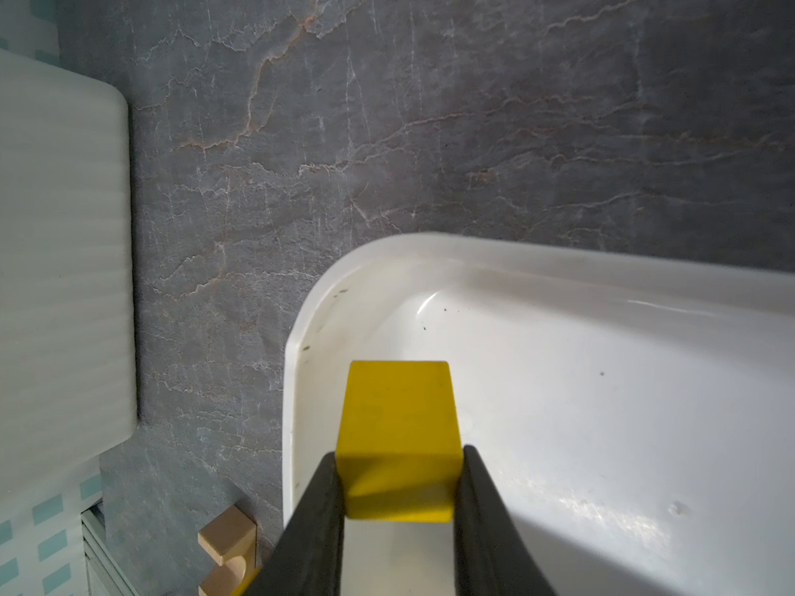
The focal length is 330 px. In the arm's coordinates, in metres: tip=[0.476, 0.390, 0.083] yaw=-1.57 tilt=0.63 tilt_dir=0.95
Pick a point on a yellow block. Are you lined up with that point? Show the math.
Yellow block: pixel (397, 412)
Spot straight below the gripper: (395, 478)
Offset right in the image ≈ 0.002 m
Offset up in the image ≈ 0.020 m
Image right, in the arm's axes = (cos(yaw), sin(yaw)) = (cos(-1.57), sin(-1.57)) = (0.001, -1.000)
Image up, in the arm's axes = (-sin(yaw), cos(yaw)) = (1.000, 0.001)
Move = offset right * image right + offset up * image up = 0.002 * (0.001, -1.000) + 0.020 * (1.000, 0.001) = (0.020, -0.002) m
New position = tip + move = (0.476, 0.390) + (0.020, -0.002) = (0.496, 0.388) m
Distance to move = sqrt(0.020^2 + (-0.002)^2) = 0.02010 m
Lined up (within 0.02 m)? 0.02010 >= 0.02, so no
